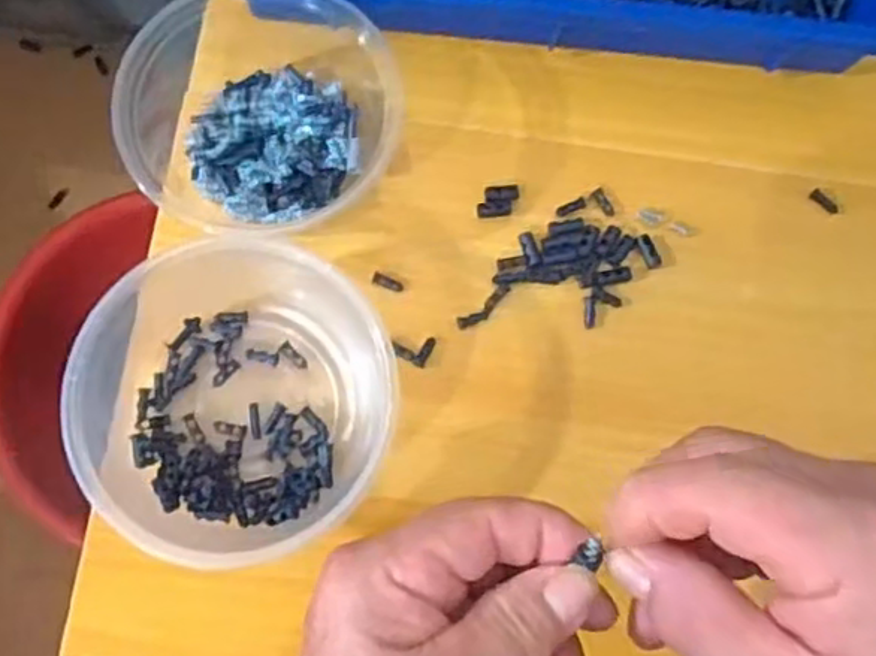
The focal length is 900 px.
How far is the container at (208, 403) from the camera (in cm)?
43.0
